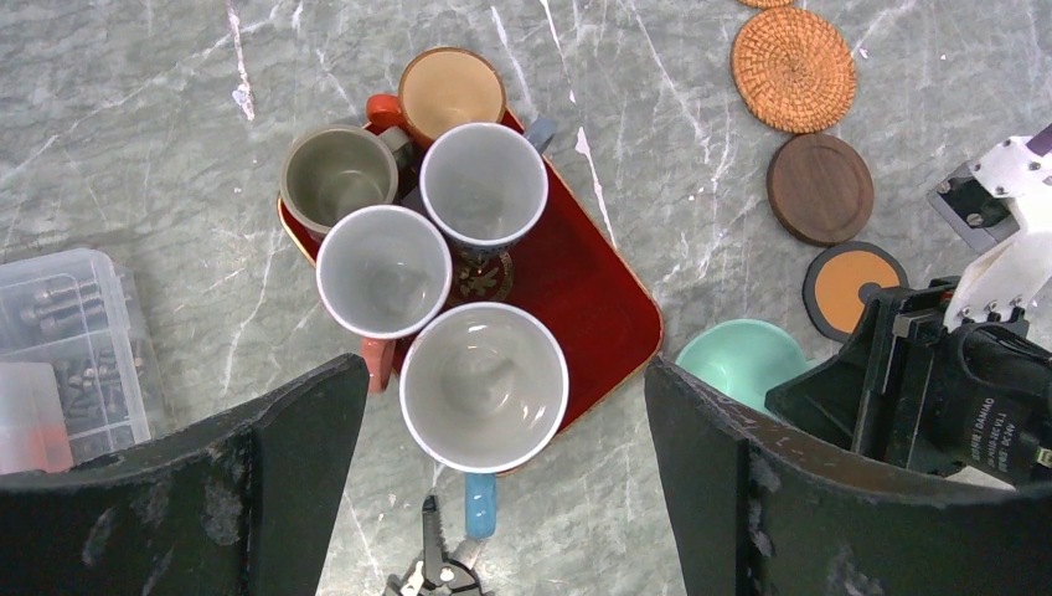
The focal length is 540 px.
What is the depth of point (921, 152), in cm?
44.1
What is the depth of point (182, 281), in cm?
34.4
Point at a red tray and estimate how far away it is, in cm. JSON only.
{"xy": [560, 276], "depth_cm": 38.0}
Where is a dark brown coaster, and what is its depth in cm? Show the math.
Pixel: (820, 183)
Edges: (780, 149), (860, 230)
Size in the image = √((860 − 780)² + (230 − 149)²) = 114 px
True size ≈ 9.0 cm
Distance from the camera = focal length × true size / size in the image = 540 × 9.0 / 114 = 42.6 cm
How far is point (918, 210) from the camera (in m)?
0.43
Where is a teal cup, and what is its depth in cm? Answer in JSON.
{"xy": [743, 356], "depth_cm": 35.4}
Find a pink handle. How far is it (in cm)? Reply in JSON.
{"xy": [377, 348], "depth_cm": 28.4}
